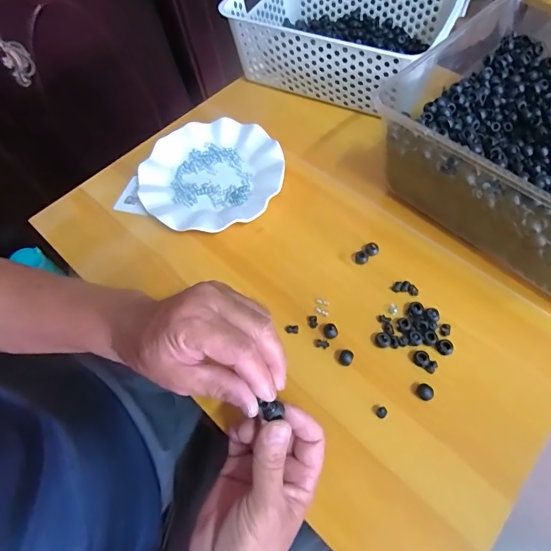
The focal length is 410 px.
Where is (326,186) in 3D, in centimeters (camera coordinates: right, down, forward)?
(6.7, -11.5, 50.7)

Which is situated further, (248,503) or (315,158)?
(315,158)

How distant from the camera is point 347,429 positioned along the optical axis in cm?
38.8

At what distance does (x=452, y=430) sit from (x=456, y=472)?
0.107 ft

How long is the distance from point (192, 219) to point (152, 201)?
59mm

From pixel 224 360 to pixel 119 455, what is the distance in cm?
18.4

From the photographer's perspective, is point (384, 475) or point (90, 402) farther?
point (90, 402)

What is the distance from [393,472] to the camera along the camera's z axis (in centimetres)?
36.7

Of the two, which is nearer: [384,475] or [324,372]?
[384,475]

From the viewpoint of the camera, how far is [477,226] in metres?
0.410

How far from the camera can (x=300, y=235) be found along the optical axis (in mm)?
483

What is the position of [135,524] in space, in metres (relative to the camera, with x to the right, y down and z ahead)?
(-0.115, 0.205, 0.371)

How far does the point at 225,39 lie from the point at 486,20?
56.8 centimetres

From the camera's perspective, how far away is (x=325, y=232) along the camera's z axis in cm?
48.1

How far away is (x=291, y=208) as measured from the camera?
49.8 cm

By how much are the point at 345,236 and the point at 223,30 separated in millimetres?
699

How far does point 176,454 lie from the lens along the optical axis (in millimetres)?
463

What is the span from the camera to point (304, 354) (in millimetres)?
415

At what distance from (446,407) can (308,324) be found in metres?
0.151

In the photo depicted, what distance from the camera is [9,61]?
663 millimetres

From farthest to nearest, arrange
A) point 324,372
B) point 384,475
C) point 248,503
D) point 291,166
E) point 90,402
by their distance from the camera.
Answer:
point 291,166 > point 90,402 > point 324,372 > point 384,475 > point 248,503

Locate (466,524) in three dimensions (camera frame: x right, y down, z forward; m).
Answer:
(0.155, 0.199, 0.335)

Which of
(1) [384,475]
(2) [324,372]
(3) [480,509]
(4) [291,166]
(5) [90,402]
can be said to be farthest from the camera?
(4) [291,166]
